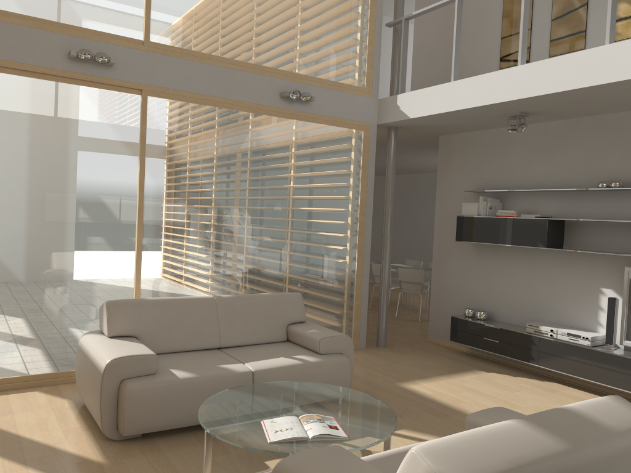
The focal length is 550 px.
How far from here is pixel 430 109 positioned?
5793mm

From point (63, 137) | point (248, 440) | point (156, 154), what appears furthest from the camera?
point (156, 154)

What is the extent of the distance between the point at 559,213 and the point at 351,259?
2.31 meters

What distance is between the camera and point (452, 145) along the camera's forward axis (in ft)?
22.9

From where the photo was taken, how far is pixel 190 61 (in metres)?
5.23

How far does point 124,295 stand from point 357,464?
3458mm

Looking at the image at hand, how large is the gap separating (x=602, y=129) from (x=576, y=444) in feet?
14.1

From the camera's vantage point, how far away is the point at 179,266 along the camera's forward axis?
5.29m

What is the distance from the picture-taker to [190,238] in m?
5.33

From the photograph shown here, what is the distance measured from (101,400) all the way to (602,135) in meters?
5.02

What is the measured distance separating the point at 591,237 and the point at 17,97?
540 cm

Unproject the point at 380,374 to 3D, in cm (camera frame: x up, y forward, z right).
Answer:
(-140, 552, 66)

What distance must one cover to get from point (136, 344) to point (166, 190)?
1723 millimetres

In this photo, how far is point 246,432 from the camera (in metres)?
2.98

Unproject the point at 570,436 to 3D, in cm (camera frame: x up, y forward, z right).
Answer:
(-73, 199, 93)

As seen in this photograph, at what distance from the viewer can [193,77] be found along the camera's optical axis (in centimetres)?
526

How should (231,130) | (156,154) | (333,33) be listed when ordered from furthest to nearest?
(333,33)
(231,130)
(156,154)

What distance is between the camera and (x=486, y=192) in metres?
6.47

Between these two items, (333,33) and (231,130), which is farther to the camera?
(333,33)

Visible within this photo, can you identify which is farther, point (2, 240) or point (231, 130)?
point (231, 130)

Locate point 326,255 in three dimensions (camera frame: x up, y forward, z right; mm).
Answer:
(-214, 6229, 123)

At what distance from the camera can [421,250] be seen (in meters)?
12.7

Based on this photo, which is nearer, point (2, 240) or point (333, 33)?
point (2, 240)
